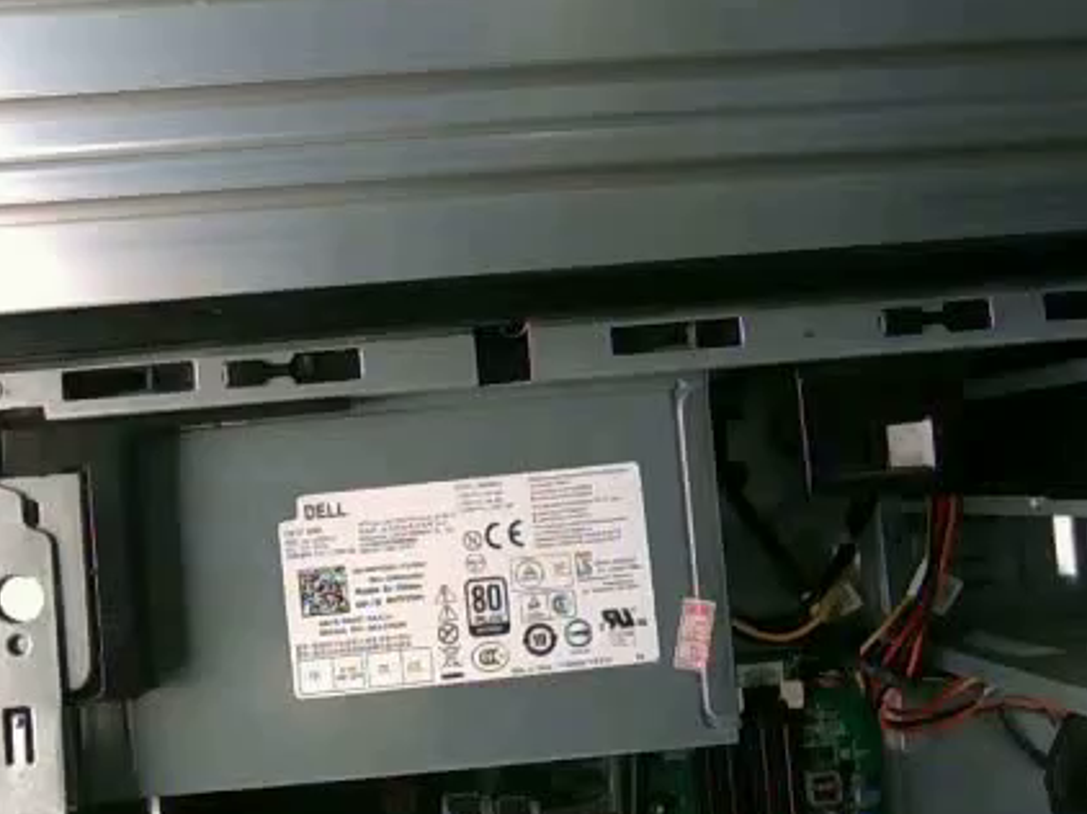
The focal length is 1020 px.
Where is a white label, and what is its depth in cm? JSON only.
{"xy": [506, 575], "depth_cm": 21.6}
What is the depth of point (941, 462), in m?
0.220
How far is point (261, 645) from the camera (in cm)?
21.4
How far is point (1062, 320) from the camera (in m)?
0.212
